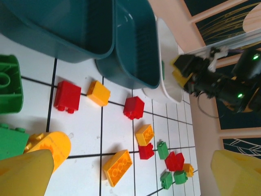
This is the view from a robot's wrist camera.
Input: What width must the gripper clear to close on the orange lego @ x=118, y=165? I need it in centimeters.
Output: 3.8 cm
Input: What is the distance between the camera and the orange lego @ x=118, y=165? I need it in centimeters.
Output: 28.7 cm
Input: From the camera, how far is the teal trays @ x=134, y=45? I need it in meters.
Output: 0.437 m
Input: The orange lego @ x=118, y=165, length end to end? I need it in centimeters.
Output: 6.5 cm
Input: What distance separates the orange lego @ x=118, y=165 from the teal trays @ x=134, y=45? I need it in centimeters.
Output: 30.6 cm
